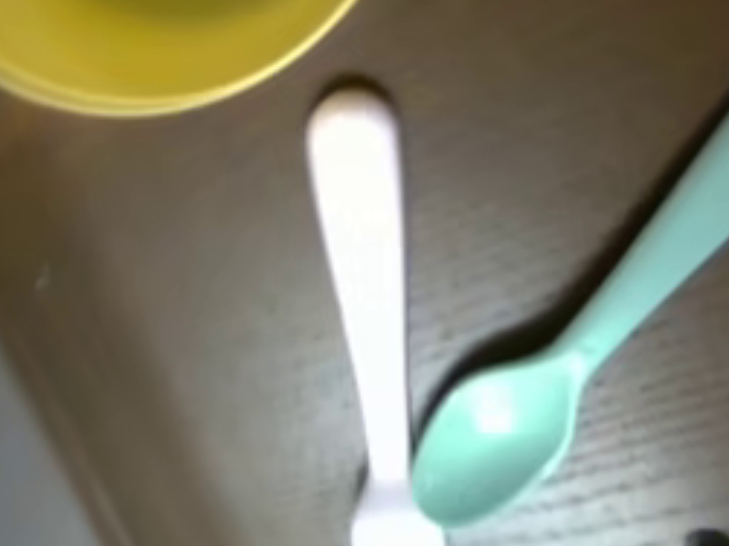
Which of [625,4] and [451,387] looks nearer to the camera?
[625,4]

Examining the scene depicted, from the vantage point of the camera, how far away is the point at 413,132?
231mm

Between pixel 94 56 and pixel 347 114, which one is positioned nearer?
pixel 94 56

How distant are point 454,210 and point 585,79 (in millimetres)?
43

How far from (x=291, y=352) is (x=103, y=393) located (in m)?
0.06

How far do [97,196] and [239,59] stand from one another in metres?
0.07

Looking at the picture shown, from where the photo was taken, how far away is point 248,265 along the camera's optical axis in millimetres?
247

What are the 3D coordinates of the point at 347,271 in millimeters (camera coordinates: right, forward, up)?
(-5, 242, 0)

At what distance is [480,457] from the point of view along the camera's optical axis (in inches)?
10.20

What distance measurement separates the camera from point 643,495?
26.1 centimetres

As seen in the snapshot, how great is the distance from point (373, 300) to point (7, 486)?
0.13 metres

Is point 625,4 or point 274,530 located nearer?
point 625,4

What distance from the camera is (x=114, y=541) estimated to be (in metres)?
0.28

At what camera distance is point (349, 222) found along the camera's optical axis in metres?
0.24

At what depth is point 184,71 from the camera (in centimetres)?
20.1

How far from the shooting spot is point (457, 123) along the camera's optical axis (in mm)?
230

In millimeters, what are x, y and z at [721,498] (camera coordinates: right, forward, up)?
(93, 259, -59)

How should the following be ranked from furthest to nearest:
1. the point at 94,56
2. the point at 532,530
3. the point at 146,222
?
the point at 532,530
the point at 146,222
the point at 94,56

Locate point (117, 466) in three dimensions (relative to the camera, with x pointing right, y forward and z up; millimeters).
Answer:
(-73, 273, -57)

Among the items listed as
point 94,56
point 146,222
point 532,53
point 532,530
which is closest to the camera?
point 94,56

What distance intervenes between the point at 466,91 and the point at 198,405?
113 millimetres

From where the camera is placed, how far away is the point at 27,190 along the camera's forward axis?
0.24 m

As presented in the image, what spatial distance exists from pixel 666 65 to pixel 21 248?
0.17 meters
